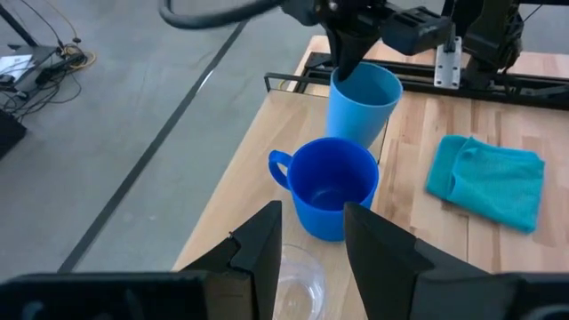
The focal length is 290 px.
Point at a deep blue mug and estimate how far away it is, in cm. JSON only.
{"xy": [333, 186], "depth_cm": 34.1}
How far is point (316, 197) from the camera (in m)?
0.342
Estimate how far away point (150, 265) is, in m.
1.373
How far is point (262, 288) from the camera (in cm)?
6.9
